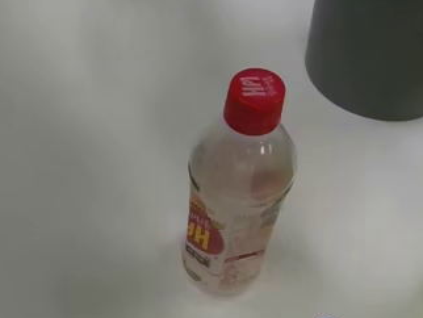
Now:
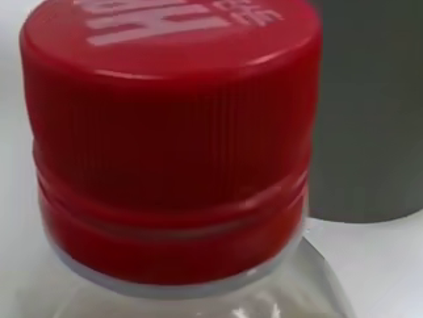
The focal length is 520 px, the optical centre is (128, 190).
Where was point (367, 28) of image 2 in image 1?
[395, 13]
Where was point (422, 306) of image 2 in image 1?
[386, 173]
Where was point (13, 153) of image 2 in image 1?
[165, 27]
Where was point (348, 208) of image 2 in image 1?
[368, 109]
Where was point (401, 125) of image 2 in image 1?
[407, 69]
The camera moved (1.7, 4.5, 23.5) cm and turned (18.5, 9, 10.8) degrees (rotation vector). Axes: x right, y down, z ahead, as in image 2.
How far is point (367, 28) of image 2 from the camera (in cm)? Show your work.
In image 1: (395, 13)
Lens distortion: small
Without the rotation = (395, 13) rotated by (-18.5, -9, -10.8) degrees = (268, 158)
Disparity in y = 158 - 28 = 130 px
Pixels from centre = 158 - 190 = -32 px
Depth = (focal length * move down - pixels from centre * move ahead) / disparity = (520 * 4.5 - (-32) * 23.5) / 130 = (2340 - (-752)) / 130 = 3092 / 130 = 23.8 cm
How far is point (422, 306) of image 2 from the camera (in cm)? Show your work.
In image 1: (386, 173)
Lens distortion: small
Without the rotation = (386, 173) rotated by (-18.5, -9, -10.8) degrees = (304, 300)
Disparity in x = 304 - 422 = -118 px
Pixels from centre = 304 - 128 = 176 px
Depth = (focal length * move right - pixels from centre * move ahead) / disparity = (520 * 1.7 - 176 * 23.5) / (-118) = (884 - 4136) / (-118) = -3252 / (-118) = 27.6 cm
